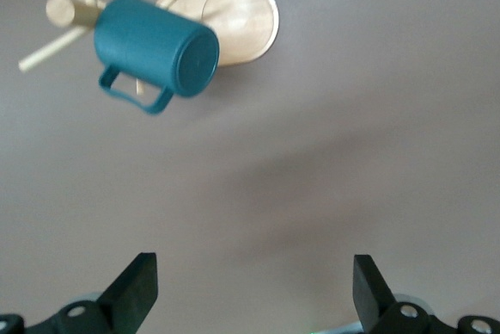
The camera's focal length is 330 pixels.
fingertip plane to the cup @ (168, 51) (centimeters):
16.5
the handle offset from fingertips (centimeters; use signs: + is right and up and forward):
[-16.7, 11.1, 19.9]
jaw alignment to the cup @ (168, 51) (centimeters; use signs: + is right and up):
[-9.4, 12.8]
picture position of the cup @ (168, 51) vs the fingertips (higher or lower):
higher
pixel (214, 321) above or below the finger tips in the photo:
below
